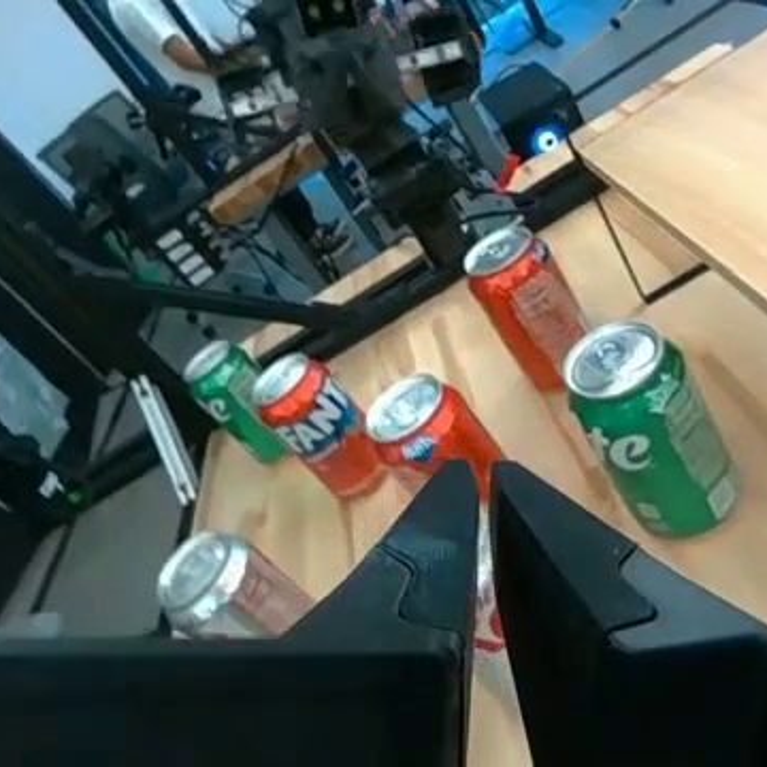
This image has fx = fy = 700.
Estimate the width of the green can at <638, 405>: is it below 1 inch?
No.
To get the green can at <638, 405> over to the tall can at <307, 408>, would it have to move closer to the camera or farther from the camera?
Farther.
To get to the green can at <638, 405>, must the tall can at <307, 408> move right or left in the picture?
Right.
